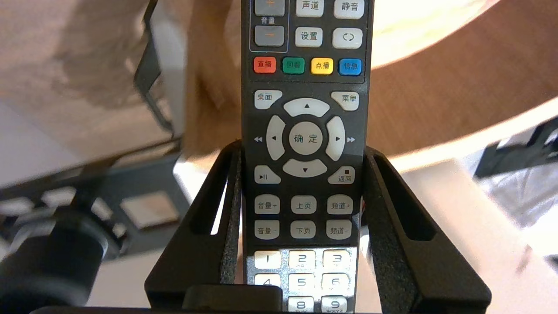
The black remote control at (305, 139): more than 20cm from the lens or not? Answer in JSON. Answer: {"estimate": false}
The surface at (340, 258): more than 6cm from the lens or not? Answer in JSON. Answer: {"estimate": true}
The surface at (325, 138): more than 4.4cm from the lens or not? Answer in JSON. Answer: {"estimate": true}
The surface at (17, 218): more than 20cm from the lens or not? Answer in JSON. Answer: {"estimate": true}
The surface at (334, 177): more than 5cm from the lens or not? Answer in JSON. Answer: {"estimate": true}
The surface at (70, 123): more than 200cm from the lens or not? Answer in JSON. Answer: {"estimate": false}
